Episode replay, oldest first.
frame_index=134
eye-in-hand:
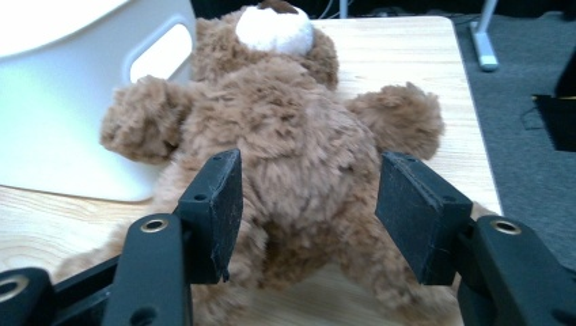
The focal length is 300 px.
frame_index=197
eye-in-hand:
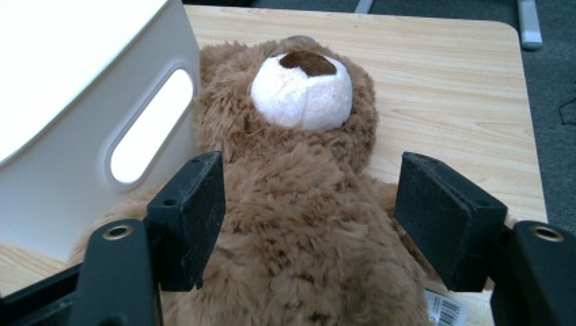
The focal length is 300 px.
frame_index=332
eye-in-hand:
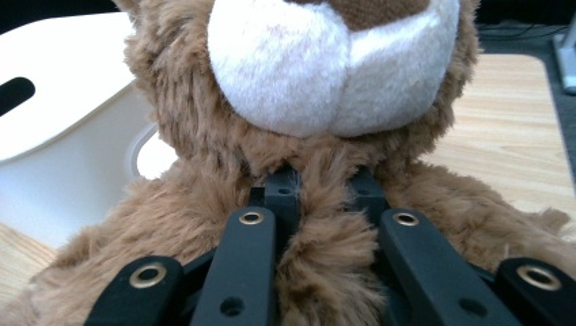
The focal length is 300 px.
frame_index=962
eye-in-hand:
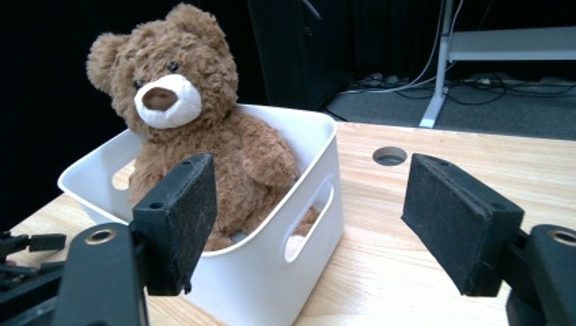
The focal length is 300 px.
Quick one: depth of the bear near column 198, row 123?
30.2 cm
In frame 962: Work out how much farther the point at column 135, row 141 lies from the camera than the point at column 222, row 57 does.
6.6 cm
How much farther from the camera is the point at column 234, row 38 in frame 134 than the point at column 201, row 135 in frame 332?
13.8 cm
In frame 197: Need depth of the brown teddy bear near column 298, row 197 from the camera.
13.4 cm
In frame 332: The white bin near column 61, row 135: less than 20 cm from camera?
yes
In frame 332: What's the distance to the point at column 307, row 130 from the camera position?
8.6 cm
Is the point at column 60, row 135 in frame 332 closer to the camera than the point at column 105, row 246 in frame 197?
no
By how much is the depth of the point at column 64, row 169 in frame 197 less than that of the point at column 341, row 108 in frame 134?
4.9 cm
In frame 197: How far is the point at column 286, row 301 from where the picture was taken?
10.6 cm
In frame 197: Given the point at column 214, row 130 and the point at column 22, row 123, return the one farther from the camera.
the point at column 214, row 130
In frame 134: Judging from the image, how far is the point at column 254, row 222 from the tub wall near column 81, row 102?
13.8 cm
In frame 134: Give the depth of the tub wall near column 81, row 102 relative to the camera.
18.1 cm
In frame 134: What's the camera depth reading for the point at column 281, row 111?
15.1 cm
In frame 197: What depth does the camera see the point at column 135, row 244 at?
6.1 cm
